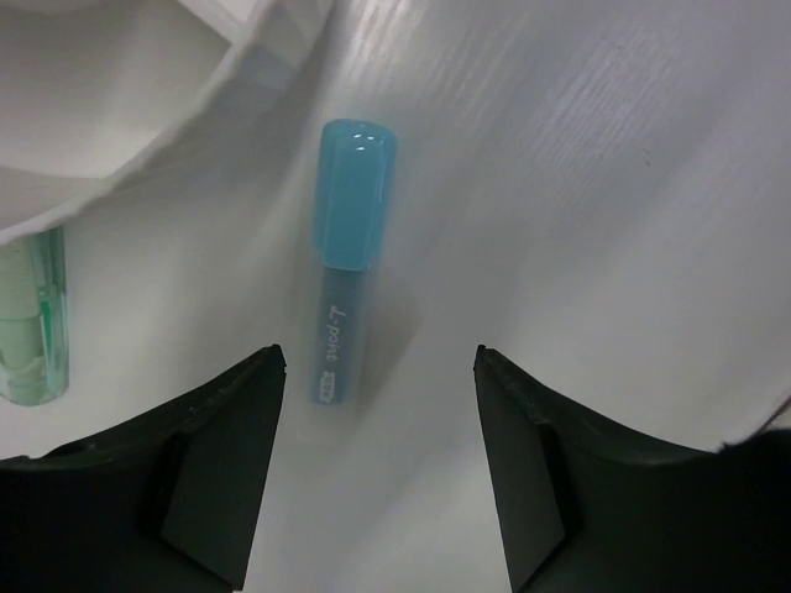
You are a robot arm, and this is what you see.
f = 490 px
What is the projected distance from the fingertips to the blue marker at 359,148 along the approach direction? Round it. Close to 5 cm.
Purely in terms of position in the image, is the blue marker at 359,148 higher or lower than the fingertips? The blue marker at 359,148 is higher in the image.
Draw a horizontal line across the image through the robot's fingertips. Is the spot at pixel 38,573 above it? No.
